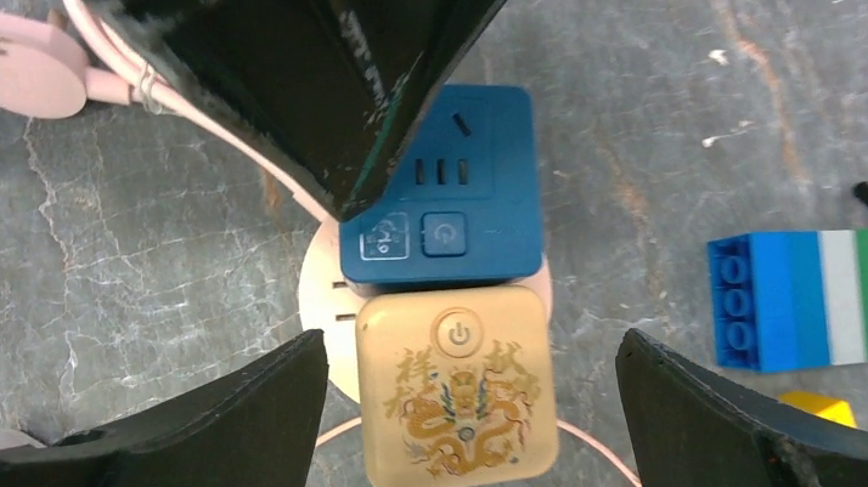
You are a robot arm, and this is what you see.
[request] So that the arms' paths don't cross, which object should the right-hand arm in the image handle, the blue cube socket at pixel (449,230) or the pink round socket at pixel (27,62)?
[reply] the blue cube socket
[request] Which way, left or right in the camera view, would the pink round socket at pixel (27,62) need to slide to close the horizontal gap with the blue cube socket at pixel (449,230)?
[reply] right
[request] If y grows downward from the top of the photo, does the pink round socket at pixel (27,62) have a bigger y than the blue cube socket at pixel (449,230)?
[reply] no
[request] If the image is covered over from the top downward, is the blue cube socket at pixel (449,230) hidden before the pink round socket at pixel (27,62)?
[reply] no
